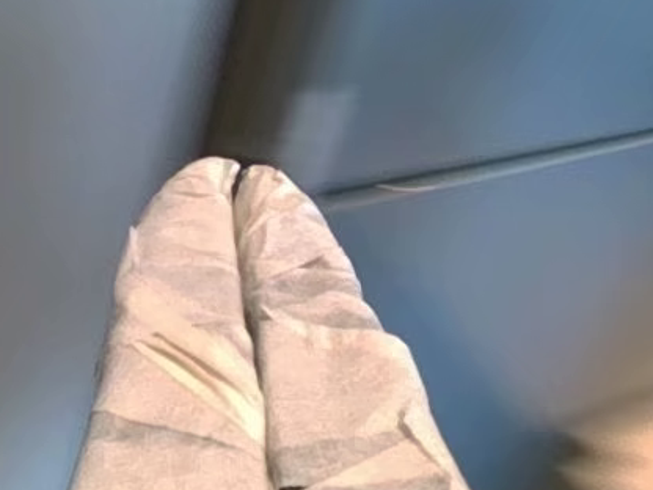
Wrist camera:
Seen from the camera, pixel <401, 145> lies at a depth of 771 mm.
Pixel <616, 278> is at a depth of 1150 mm.
The distance between the lens and pixel <189, 110> is 738 mm.
The camera is separated from pixel <630, 154> by 982 mm.
From where the picture was taken, pixel <481, 239> is about 921 mm away.
Of pixel <58, 446> and pixel <404, 32>, the one with the larger depth is pixel <58, 446>.
Between pixel <401, 145> and pixel <58, 446>, the distance is 411 mm.
